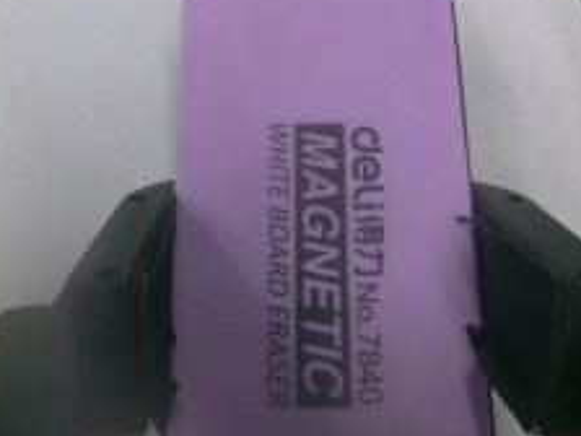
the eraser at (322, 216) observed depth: 81 mm
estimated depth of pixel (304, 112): 84 mm
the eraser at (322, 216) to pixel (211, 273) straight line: 18 mm
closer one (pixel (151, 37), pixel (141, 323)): Pixel (141, 323)
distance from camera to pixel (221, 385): 78 mm
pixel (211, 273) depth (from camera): 81 mm
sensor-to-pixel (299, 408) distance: 76 mm
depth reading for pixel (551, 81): 127 mm
